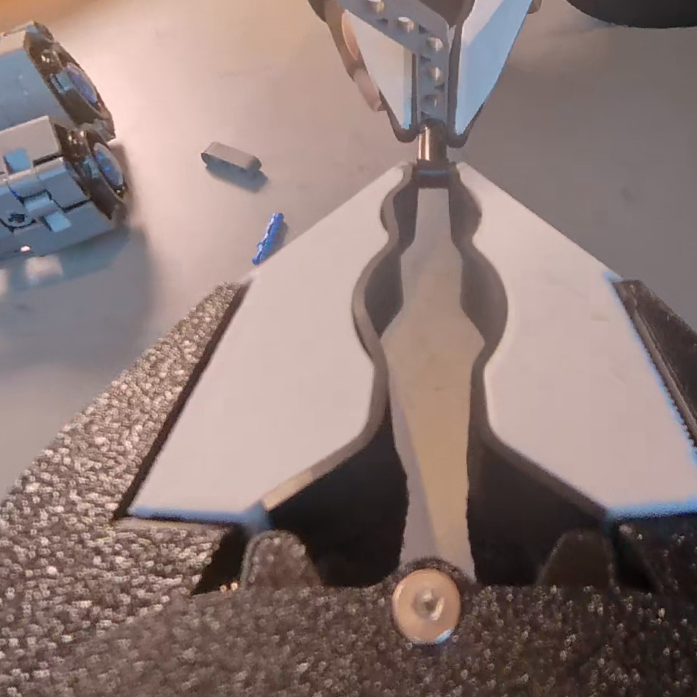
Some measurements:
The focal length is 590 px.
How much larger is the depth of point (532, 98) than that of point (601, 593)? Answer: About 21.1 cm
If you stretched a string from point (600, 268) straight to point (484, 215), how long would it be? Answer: About 2.5 cm
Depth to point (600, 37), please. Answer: About 29.2 cm
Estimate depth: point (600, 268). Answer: About 9.4 cm
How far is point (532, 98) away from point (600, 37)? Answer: About 7.6 cm
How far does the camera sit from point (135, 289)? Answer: About 22.0 cm
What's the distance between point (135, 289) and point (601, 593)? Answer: About 19.5 cm
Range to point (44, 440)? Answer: About 19.8 cm
